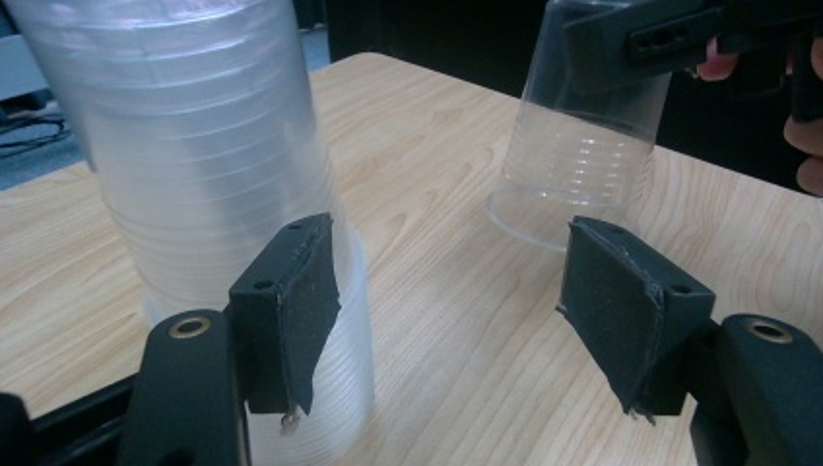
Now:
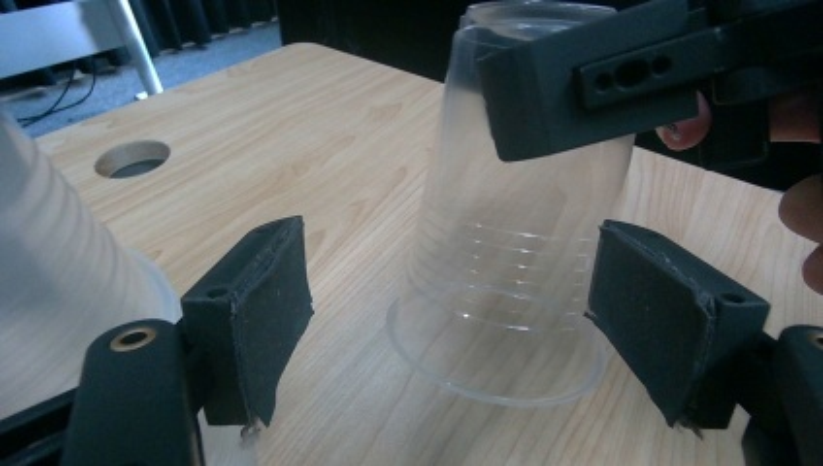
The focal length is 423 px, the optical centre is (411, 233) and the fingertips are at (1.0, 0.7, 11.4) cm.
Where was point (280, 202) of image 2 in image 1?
[365, 190]
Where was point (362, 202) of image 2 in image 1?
[435, 191]
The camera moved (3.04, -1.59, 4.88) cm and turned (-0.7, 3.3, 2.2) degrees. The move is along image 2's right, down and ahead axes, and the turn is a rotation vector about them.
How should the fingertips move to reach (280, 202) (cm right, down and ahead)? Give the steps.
In image 1: (365, 190)
Lens distortion: small
With the camera's turn undone = (365, 190) rotated by (0.7, -3.3, -2.2) degrees = (338, 187)
Disparity in x = 338 - 280 = 58 px
Pixels from centre = 338 - 411 = -73 px
Depth = (focal length * move right - pixels from centre * move ahead) / disparity = (423 * 3.04 - (-73) * 4.88) / 58 = (1285.92 - (-356.24)) / 58 = 1642.16 / 58 = 28.3 cm
Right of the camera = (x - centre x) * depth / focal length = (280 - 411) * 28.3 / 423 = -8.8 cm
Down from the camera = (y - centre y) * depth / focal length = (202 - 233) * 28.3 / 423 = -2.1 cm
From the fingertips = (right, down, depth) - fingertips = (-8.8, -2.1, 28.3) - (1.0, 0.7, 11.4) = (-9.8, -2.8, 16.9) cm
Between the fingers? no
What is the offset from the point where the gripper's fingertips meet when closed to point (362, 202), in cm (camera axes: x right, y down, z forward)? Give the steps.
In image 1: (435, 191)
Lens distortion: small
With the camera's turn undone = (435, 191) rotated by (0.7, -3.3, -2.2) degrees = (409, 185)
Disparity in x = 409 - 362 = 47 px
Pixels from centre = 409 - 411 = -2 px
Depth = (focal length * move right - pixels from centre * move ahead) / disparity = (423 * 3.04 - (-2) * 4.88) / 47 = (1285.92 - (-9.76)) / 47 = 1295.68 / 47 = 27.6 cm
Right of the camera = (x - centre x) * depth / focal length = (362 - 411) * 27.6 / 423 = -3.2 cm
Down from the camera = (y - centre y) * depth / focal length = (202 - 233) * 27.6 / 423 = -2.0 cm
From the fingertips = (right, down, depth) - fingertips = (-3.2, -2.0, 27.6) - (1.0, 0.7, 11.4) = (-4.2, -2.7, 16.2) cm
Between the fingers? no
